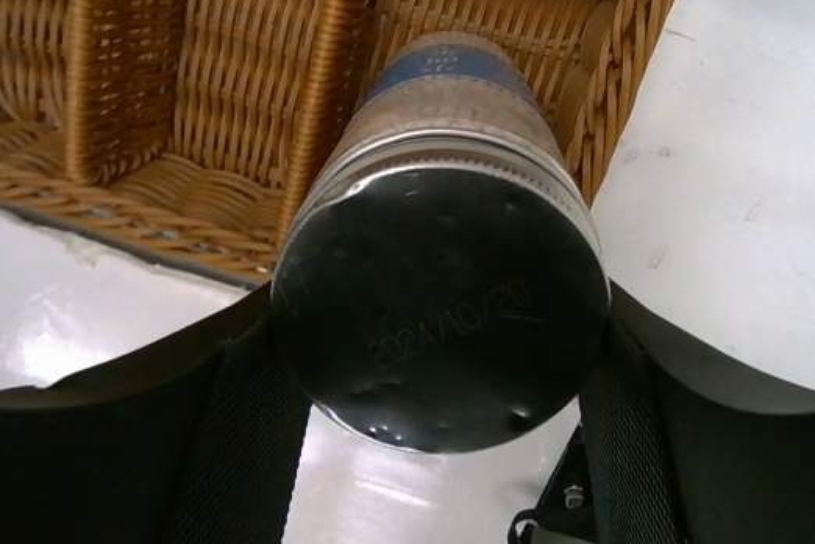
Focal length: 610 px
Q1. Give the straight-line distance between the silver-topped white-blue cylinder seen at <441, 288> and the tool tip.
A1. approximately 4.8 cm

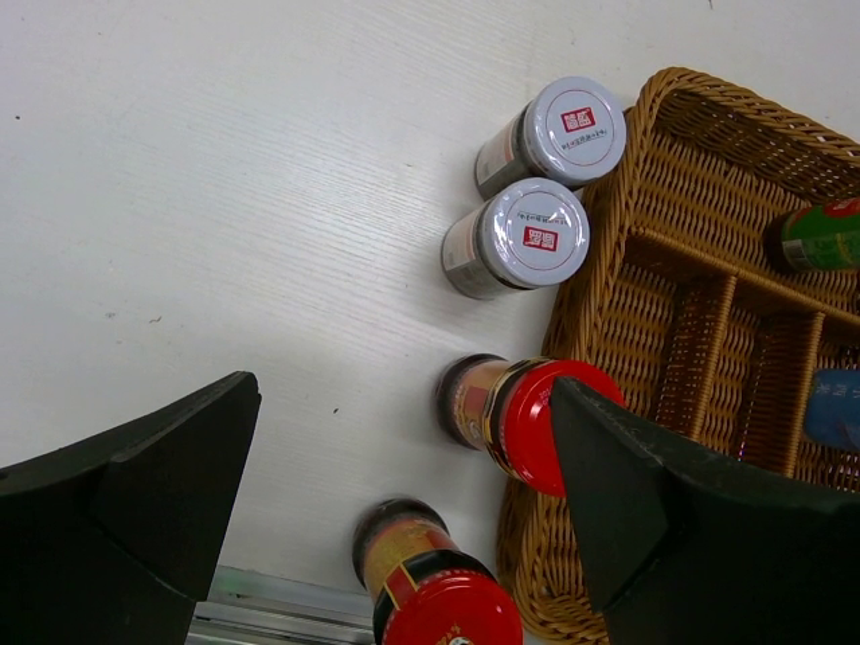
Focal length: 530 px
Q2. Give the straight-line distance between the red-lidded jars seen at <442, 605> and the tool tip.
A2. approximately 13.7 cm

